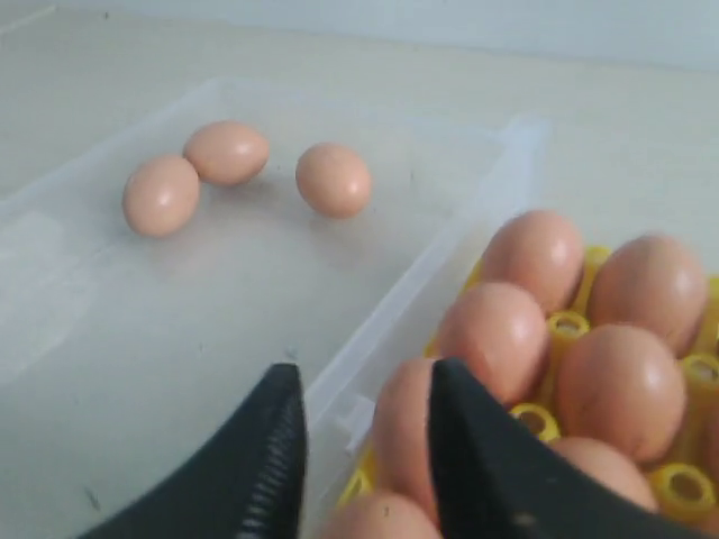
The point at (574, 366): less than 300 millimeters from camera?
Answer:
Yes.
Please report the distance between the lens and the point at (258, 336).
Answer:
301 millimeters.
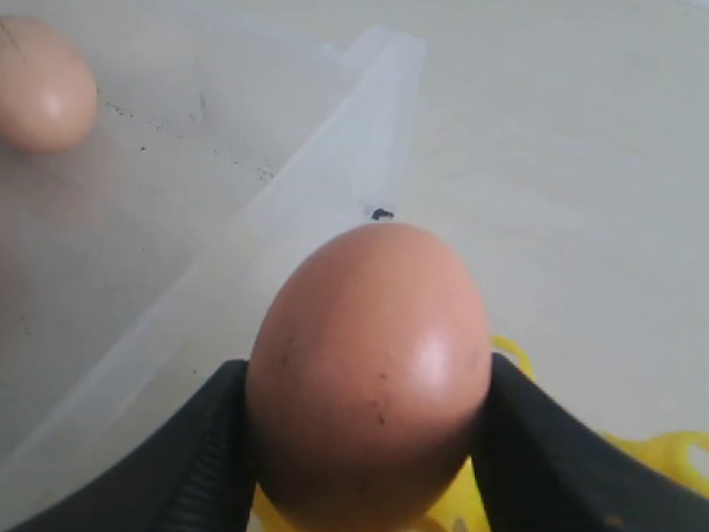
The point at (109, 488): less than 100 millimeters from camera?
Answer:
Yes.
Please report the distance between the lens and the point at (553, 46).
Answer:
302 millimeters.
